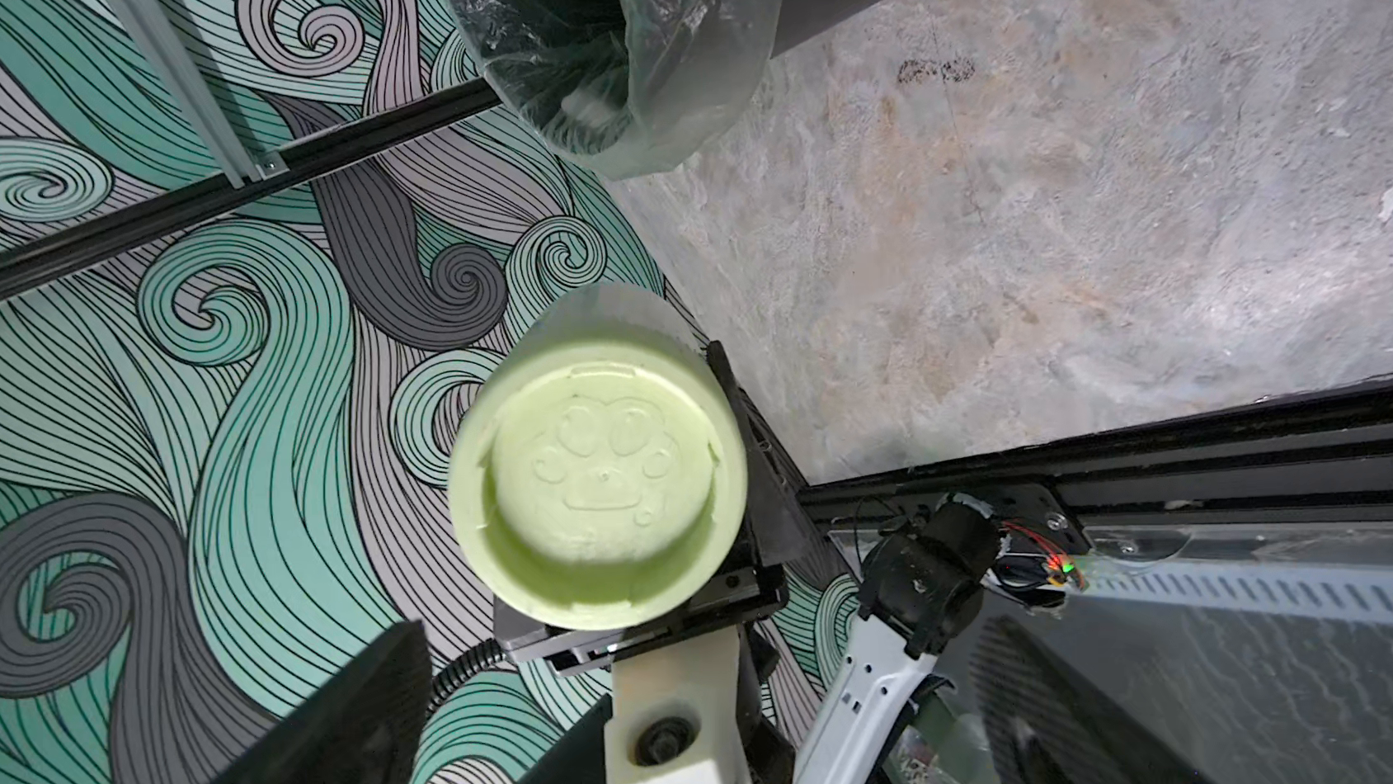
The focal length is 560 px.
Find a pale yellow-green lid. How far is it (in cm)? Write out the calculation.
Pixel: (596, 485)
Opposite edges: (488, 584), (706, 366)
Size in the image = sqrt((706 - 488)^2 + (584 - 366)^2) = 308 px
Real size ≈ 7.8 cm
Depth = focal length * real size / size in the image = 560 * 7.8 / 308 = 14.2 cm
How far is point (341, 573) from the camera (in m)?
0.640
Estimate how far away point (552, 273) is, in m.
0.825
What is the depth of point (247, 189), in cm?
70.1
